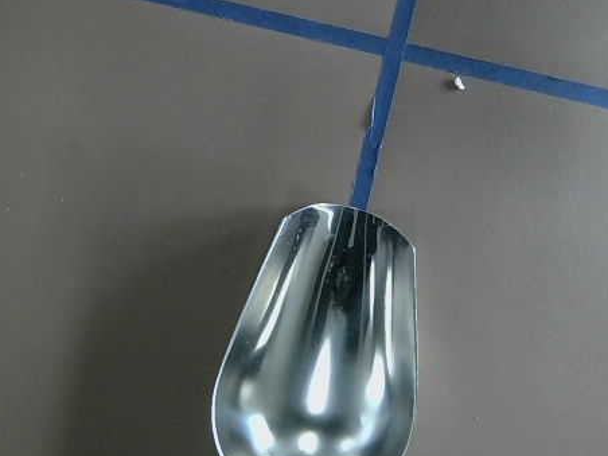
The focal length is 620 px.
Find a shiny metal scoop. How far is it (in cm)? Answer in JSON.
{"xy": [315, 385], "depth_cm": 31.6}
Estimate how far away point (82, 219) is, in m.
0.338
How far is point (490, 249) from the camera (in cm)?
34.1
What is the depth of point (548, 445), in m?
0.340
